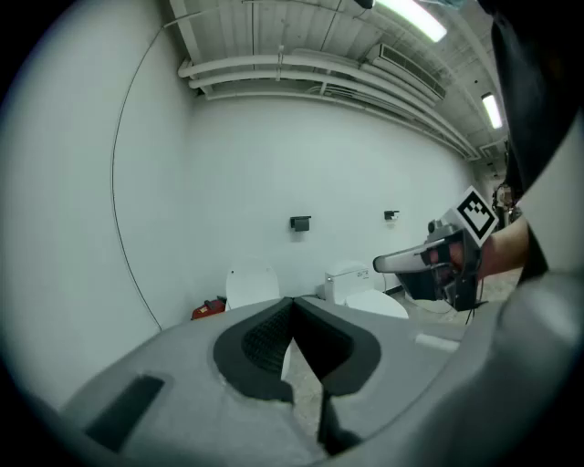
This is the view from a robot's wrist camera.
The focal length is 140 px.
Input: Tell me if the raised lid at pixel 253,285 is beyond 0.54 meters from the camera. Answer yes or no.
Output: yes
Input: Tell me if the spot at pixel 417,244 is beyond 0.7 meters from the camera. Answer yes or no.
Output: yes
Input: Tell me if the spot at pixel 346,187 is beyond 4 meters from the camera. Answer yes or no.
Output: no
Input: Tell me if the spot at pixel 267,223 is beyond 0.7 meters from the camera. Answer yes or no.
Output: yes
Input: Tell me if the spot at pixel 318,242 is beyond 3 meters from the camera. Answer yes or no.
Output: no
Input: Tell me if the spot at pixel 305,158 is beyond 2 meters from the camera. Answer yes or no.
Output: no
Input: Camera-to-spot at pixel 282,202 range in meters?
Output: 1.30
